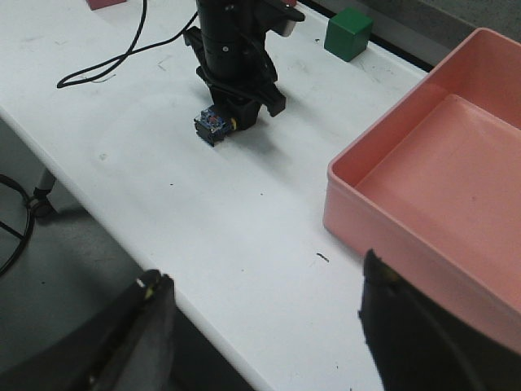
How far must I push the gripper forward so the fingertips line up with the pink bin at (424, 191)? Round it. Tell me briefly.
I'd say 35 cm.
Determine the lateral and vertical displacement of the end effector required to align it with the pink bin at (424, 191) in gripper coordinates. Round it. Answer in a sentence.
The gripper should go 19 cm to the right and 10 cm down.
